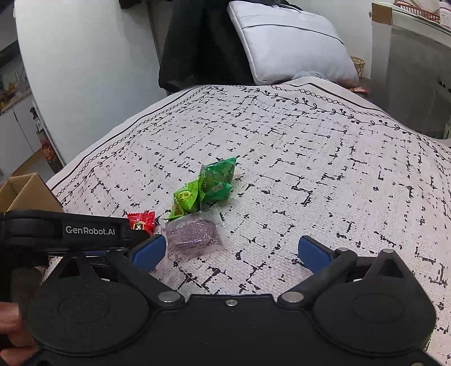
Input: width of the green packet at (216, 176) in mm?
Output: 35 millimeters
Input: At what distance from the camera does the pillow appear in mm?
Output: 423 millimeters
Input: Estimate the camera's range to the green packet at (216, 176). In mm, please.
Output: 215 millimeters
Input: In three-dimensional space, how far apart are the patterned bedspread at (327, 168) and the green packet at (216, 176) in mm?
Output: 133 millimeters
